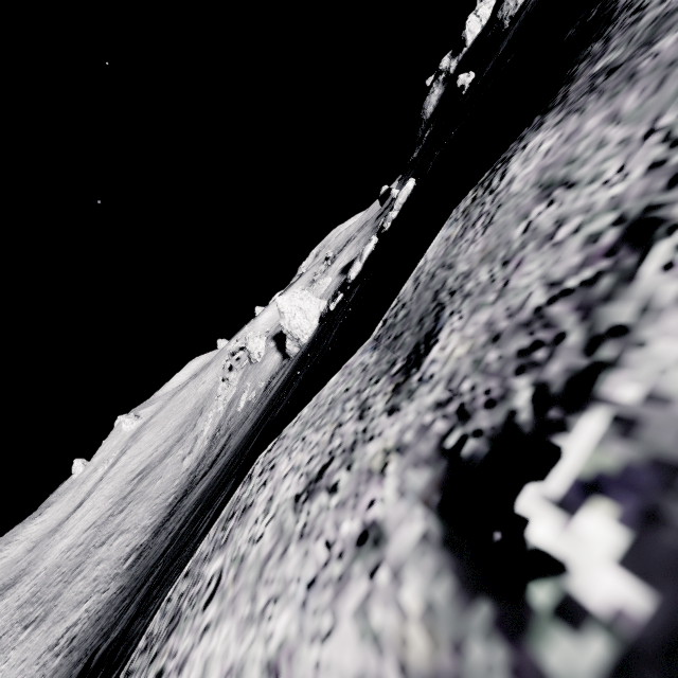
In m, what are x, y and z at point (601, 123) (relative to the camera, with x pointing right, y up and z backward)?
(0.53, 0.43, -0.68)

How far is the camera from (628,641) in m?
0.24

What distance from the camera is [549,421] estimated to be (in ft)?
1.32

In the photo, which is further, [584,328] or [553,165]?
[553,165]

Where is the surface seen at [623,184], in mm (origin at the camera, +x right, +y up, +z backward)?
(457, 248, -544)

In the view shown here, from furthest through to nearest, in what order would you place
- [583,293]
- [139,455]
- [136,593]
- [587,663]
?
[139,455] → [136,593] → [583,293] → [587,663]

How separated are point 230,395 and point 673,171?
1115 inches

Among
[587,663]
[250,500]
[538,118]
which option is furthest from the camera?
[538,118]

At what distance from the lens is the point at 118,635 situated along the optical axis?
9.05 metres

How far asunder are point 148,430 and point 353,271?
4891 centimetres

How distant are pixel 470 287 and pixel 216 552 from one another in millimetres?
988

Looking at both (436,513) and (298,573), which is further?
(298,573)

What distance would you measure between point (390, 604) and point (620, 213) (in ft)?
2.09

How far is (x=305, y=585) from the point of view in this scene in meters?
0.55

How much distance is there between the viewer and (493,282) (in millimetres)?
699

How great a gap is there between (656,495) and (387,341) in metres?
0.75

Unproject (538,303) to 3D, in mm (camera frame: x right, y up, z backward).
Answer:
(317, 56, -539)

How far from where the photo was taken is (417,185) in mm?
10438

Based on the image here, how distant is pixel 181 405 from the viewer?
1891 inches

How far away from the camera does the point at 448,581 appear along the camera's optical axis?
0.37 meters

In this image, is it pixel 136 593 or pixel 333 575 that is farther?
pixel 136 593

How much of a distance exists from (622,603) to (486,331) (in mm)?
414

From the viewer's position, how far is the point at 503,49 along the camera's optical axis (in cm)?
988
